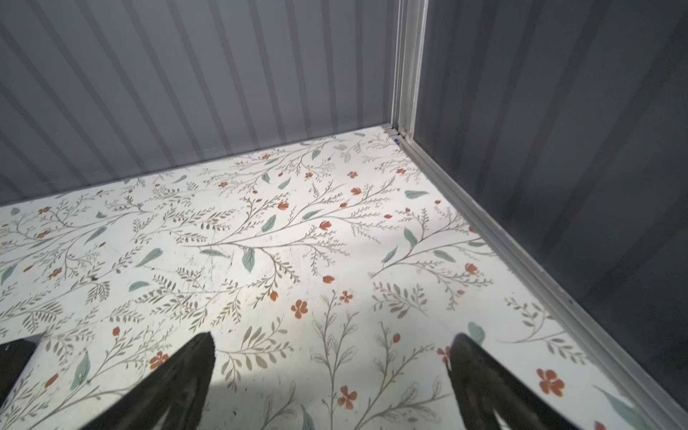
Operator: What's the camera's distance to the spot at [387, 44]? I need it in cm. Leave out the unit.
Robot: 44.3
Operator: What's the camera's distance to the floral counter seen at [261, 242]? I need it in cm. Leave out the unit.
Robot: 30.0
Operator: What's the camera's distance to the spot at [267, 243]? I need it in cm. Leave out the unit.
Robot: 29.7
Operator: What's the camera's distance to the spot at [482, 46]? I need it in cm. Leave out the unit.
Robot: 29.8
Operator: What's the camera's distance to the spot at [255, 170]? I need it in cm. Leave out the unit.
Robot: 41.8
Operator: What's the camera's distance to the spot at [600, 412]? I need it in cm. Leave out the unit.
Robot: 15.9
